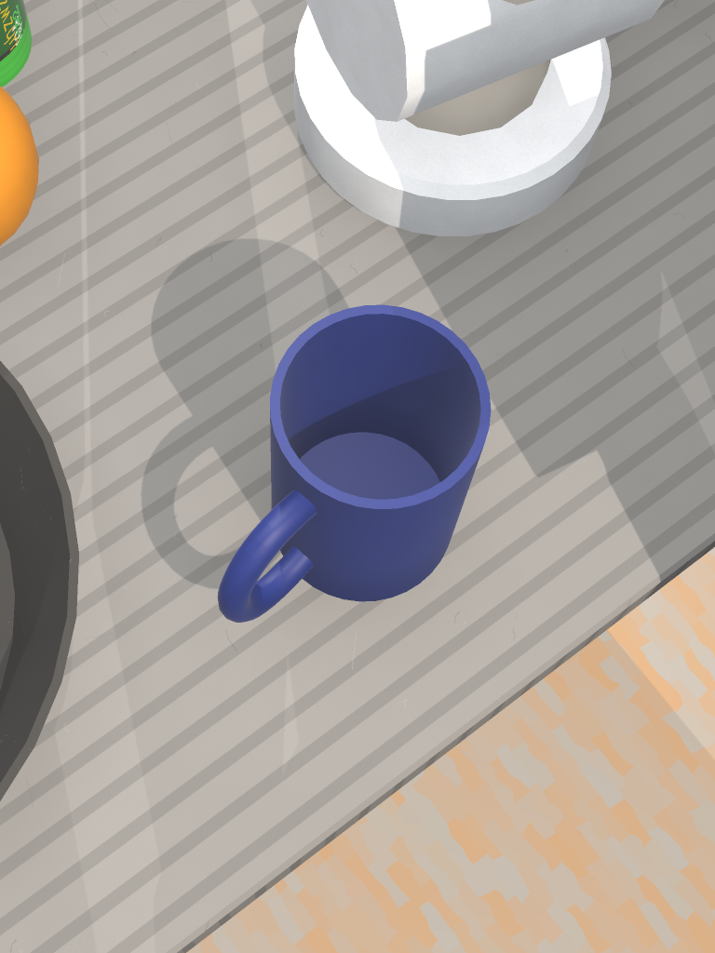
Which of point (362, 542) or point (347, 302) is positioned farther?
point (347, 302)

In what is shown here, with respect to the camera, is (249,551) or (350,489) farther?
(350,489)

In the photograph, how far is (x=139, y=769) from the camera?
502 millimetres

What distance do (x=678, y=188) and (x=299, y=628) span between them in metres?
0.23

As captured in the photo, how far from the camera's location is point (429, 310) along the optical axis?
0.56 metres

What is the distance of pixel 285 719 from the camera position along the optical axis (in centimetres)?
51.0

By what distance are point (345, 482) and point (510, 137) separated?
14.2 cm

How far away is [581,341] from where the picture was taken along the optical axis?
0.56 metres

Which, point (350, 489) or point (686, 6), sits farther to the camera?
point (686, 6)

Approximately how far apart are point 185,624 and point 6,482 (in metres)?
0.08

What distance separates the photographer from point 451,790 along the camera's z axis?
1.20m

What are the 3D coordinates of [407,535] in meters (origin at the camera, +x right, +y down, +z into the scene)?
(0.015, 0.018, 0.459)

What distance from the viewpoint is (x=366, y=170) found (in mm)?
548

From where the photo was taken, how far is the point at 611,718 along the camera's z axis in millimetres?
1225

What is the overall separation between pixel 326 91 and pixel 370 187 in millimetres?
39

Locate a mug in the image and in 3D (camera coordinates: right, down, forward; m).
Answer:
[363,438], at (0.002, -0.014, 0.542)

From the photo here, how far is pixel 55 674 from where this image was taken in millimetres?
466

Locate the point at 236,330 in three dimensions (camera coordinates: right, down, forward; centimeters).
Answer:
(-4.5, -5.4, 55.8)
